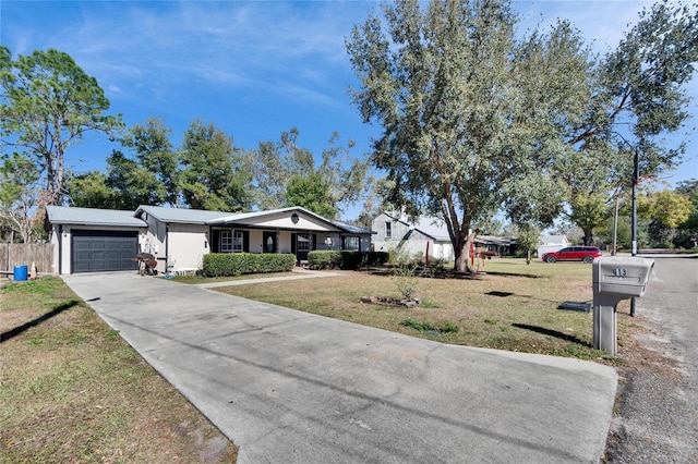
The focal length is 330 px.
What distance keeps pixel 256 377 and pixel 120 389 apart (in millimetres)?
1481

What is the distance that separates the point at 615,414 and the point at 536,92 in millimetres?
14773

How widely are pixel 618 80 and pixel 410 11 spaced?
1069 centimetres

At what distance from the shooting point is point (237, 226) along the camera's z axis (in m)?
18.7

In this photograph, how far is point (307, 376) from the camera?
4.12m

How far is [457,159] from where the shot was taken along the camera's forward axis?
14359mm

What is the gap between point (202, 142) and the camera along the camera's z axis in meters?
33.0

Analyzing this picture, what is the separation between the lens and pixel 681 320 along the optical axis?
23.9ft

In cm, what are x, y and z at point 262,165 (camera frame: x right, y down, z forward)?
(-1035, -801, 3997)

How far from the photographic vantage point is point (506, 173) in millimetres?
14641

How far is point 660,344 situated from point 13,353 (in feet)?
33.3

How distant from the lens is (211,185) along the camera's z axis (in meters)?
33.1

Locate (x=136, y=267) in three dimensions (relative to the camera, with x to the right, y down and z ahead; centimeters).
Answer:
(-1177, 197, 1858)

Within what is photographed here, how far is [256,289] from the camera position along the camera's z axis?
11.9 metres

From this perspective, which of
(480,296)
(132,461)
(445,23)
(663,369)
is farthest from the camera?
(445,23)

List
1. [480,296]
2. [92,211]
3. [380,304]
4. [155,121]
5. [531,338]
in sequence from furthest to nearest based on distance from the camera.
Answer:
[155,121], [92,211], [480,296], [380,304], [531,338]

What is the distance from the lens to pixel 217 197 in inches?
1272

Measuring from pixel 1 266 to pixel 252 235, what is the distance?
39.3 ft

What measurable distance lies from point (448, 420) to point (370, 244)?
86.6ft

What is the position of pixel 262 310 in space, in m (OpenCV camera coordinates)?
(-2.09, 1.91, 8.09)

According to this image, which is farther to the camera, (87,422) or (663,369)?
(663,369)

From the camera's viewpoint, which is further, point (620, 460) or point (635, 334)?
point (635, 334)

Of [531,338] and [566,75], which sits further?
[566,75]
